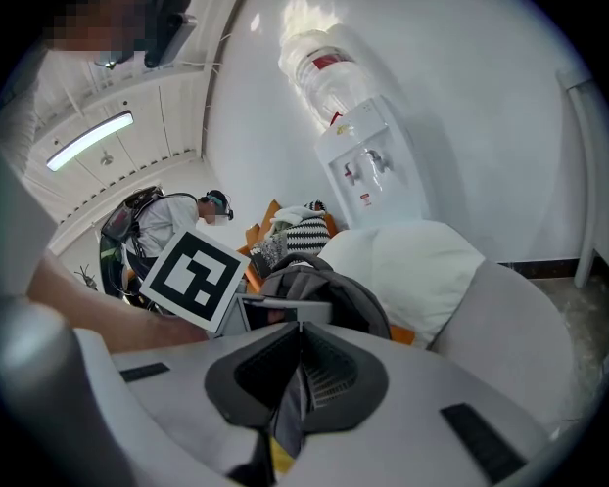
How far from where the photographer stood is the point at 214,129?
5.604ft

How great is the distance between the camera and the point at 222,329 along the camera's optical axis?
89 millimetres

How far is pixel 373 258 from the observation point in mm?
338

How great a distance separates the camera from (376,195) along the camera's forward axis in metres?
0.455

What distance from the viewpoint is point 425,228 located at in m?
0.255

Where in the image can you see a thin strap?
(283, 422)

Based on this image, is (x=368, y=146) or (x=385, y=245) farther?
(x=368, y=146)

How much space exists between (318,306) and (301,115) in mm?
1095

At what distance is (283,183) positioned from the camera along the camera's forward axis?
1.245 m

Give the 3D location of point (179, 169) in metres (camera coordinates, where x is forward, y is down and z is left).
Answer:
(2.278, -1.503, 2.490)

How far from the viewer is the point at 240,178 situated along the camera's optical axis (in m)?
1.798

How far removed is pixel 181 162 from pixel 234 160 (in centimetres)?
173.4

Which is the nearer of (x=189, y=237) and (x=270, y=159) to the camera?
(x=189, y=237)

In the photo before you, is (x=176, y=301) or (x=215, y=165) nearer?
(x=176, y=301)

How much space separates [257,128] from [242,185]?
2.828 feet

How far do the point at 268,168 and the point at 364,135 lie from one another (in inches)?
44.31

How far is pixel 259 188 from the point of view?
1561 millimetres

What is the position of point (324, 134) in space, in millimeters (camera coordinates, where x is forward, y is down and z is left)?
(451, -381, -70)
